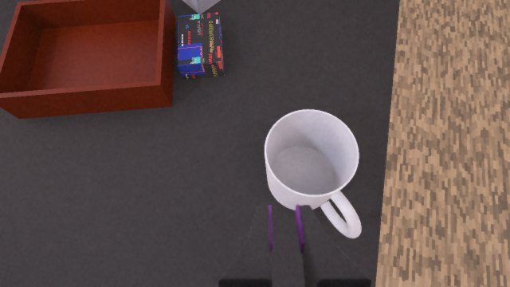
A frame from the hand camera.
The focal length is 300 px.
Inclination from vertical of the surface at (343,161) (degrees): 2
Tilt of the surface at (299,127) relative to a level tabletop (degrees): 88
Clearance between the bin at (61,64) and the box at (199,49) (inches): 0.5
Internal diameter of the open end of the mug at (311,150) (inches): 2.9
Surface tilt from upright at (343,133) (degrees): 2
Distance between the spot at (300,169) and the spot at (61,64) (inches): 12.7
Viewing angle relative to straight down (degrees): 23
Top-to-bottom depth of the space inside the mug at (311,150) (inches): 2.9
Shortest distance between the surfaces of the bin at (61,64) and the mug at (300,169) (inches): 5.3
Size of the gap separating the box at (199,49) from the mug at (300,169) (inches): 4.7
